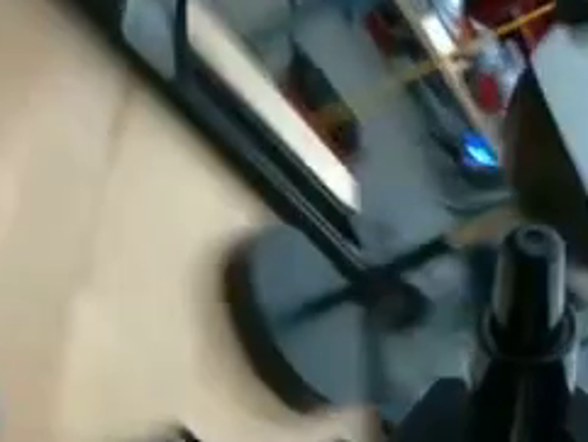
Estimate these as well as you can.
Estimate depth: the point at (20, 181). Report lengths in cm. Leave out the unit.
44.7
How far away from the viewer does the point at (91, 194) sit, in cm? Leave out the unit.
49.2
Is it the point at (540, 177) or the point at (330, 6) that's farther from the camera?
point at (330, 6)
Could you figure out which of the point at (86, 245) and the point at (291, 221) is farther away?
point at (291, 221)
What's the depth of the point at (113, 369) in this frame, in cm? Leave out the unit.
43.2
